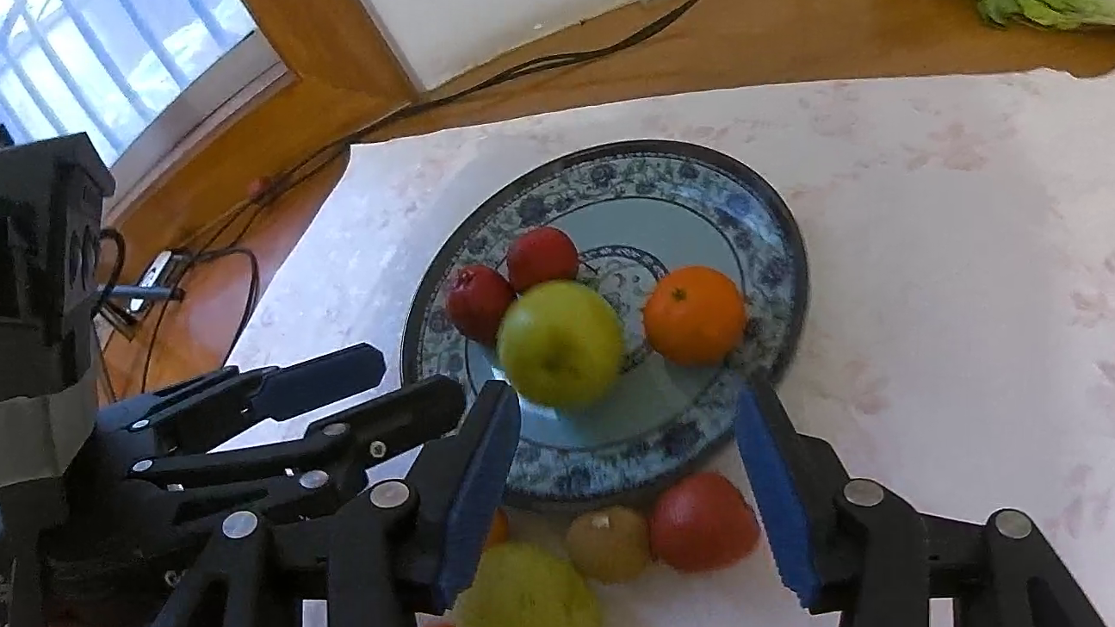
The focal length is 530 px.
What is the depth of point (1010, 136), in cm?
20.9
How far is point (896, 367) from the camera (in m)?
0.168
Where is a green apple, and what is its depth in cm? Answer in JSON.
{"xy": [560, 344], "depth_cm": 17.1}
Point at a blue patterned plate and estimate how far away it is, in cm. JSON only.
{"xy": [646, 207], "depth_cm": 24.9}
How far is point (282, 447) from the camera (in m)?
0.108
